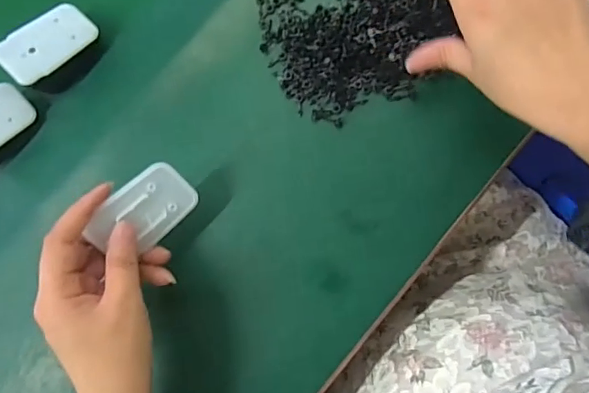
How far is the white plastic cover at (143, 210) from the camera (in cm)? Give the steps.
Endpoints: (99, 252), (180, 174)
Real size ~ 7.4 cm
Size in pixels = sqrt((180 - 99)**2 + (252 - 174)**2) = 112 px
Focal length ~ 510 px
Distance = focal length * real size / size in pixels = 510 * 7.4 / 112 = 33.7 cm
